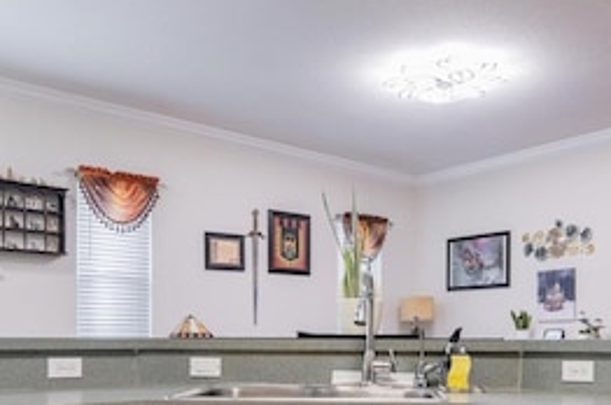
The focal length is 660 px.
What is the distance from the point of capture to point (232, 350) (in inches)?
96.9

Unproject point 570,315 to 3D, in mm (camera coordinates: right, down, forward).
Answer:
(2304, 990, 5508)

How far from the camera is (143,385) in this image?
2.38 metres

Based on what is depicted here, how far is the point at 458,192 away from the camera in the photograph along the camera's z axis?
6.76 metres

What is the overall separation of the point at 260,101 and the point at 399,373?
3.04 m

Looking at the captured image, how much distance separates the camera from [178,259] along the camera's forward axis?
5.36 metres

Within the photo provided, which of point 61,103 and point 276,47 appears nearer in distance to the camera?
point 276,47

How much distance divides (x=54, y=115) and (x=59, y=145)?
21 cm

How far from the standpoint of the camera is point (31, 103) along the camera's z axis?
4853mm

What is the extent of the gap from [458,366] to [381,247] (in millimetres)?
4526

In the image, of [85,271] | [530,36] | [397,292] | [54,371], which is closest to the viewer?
[54,371]

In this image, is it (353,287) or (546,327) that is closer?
(353,287)

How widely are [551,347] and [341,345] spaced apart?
770 millimetres

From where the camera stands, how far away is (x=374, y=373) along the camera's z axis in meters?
2.37

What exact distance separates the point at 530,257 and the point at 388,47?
9.16 feet

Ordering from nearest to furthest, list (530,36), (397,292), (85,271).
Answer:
1. (530,36)
2. (85,271)
3. (397,292)

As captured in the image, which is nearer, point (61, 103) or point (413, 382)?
point (413, 382)

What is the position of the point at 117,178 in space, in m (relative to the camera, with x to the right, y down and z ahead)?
(-1.38, -0.14, 5.06)

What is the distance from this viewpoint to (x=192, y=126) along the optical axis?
18.4 ft

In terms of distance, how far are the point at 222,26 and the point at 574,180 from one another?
3443 mm

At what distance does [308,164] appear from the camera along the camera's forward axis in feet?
20.8

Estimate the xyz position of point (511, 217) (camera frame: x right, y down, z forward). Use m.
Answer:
(1.96, 0.17, 6.18)

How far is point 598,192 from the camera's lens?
556 cm
